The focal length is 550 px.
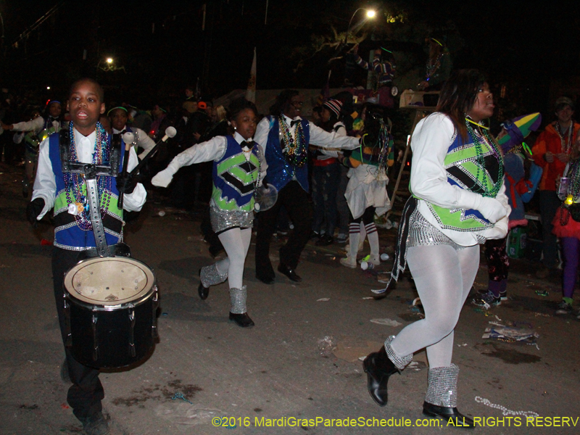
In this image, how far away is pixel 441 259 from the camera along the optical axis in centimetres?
343

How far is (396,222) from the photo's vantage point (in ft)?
38.5

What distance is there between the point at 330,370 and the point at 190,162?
2221 millimetres

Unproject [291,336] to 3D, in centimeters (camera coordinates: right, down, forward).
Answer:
(2, 110, 513)

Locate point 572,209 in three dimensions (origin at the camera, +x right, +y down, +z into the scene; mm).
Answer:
(3126, -84, 6173)

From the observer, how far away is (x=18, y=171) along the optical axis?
17280mm

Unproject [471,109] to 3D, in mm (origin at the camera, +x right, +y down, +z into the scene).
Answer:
(1154, -684, 3529)

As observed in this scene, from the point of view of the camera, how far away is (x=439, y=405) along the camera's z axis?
3656mm

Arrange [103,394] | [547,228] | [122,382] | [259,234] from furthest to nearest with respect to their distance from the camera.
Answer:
[547,228] > [259,234] > [122,382] > [103,394]

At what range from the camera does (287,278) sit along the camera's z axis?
7181 mm

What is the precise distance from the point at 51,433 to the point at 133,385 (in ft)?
2.47

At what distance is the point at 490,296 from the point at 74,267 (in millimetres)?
5191

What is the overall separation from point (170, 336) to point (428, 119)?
2.95 metres

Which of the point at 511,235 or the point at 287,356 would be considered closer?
the point at 287,356

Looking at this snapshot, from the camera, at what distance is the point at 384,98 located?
10.6 m

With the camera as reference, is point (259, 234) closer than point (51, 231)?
Yes

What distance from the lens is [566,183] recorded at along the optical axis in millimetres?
6334

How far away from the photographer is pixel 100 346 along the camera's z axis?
9.44 ft

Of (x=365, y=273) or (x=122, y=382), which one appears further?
(x=365, y=273)

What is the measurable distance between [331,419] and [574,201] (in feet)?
13.6

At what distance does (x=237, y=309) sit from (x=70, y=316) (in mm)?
2503

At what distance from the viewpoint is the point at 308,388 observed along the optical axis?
13.4 feet

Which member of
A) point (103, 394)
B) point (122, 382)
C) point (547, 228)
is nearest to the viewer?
point (103, 394)
